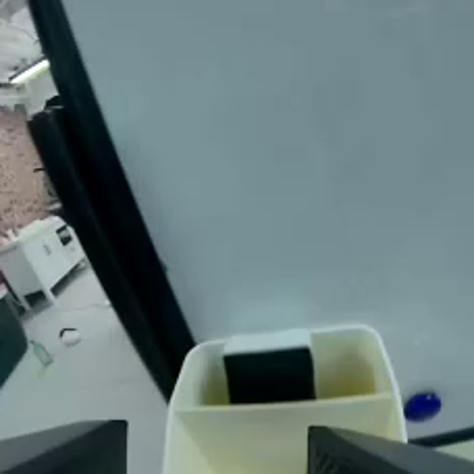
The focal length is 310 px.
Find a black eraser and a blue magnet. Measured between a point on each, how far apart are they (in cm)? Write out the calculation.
Black eraser: pixel (267, 371), depth ≈ 18.8 cm
Blue magnet: pixel (420, 410), depth ≈ 19.8 cm
Difference across the image ≈ 13.0 cm
Depth difference = 19.8 - 18.8 = 1.0 cm
Distance = sqrt(difference across the image^2 + depth difference^2) = sqrt(13.0^2 + 1.0^2) = 13.0 cm
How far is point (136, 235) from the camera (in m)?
0.183
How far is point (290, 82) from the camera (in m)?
0.128
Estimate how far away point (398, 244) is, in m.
0.154
